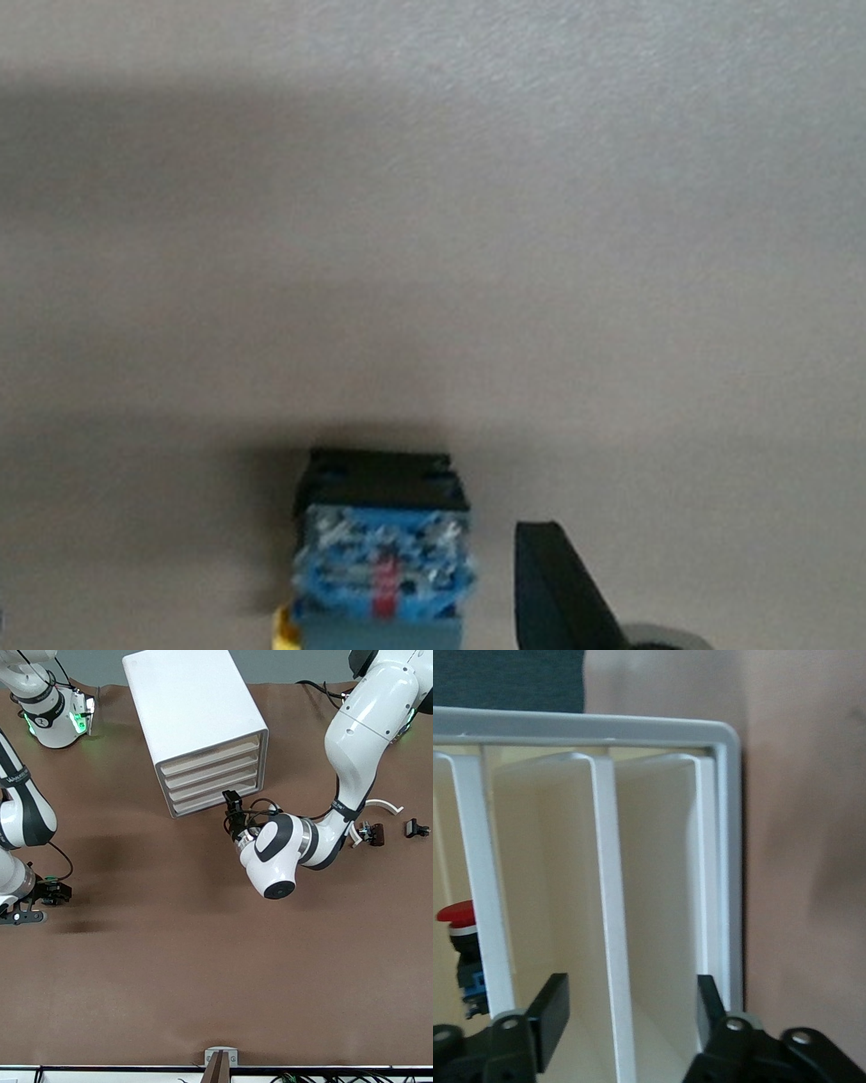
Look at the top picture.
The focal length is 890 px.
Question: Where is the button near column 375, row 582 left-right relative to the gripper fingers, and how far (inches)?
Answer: 0.9in to the right

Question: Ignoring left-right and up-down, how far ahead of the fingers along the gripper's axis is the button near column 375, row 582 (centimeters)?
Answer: 0.9cm

